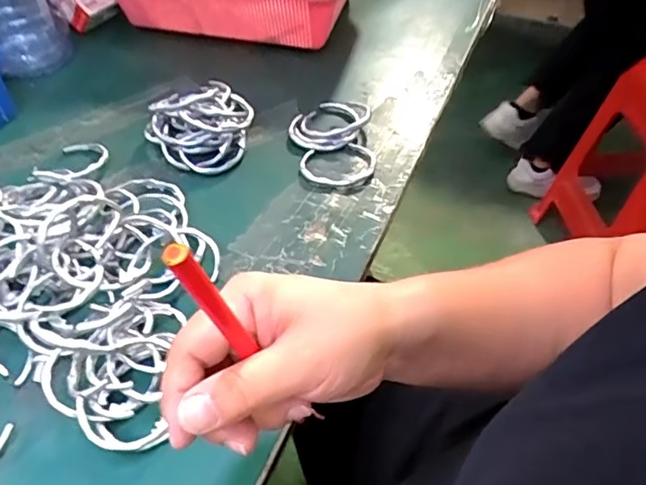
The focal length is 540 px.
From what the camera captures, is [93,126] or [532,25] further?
[532,25]

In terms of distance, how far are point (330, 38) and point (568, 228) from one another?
3.937 ft

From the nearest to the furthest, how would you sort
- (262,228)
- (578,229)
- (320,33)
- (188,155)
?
(262,228), (188,155), (320,33), (578,229)

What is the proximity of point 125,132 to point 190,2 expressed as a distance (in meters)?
0.179

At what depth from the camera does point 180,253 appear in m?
0.177

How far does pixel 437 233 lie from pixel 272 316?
60.45 inches

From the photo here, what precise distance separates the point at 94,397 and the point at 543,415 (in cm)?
25.6

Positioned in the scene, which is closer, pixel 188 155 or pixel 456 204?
pixel 188 155

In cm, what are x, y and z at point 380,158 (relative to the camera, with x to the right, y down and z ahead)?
(5.3, -7.7, 49.5)

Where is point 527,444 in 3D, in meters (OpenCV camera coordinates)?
(0.079, 0.078, 0.210)

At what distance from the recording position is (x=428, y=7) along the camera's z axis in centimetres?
75.1

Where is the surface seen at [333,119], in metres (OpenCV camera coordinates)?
(0.010, -0.120, 0.529)

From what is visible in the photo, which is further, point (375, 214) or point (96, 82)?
point (96, 82)

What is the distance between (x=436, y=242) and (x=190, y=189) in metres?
1.300

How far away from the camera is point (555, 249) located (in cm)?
35.8

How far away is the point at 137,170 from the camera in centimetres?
48.5

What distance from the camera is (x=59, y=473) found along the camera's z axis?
0.307 m

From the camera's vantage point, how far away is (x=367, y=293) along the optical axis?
0.259 meters

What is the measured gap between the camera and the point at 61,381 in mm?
348

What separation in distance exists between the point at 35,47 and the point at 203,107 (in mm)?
250

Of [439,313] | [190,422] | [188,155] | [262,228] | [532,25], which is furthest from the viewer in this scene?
[532,25]

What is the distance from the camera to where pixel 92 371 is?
0.339 m

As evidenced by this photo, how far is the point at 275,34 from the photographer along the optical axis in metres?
0.596
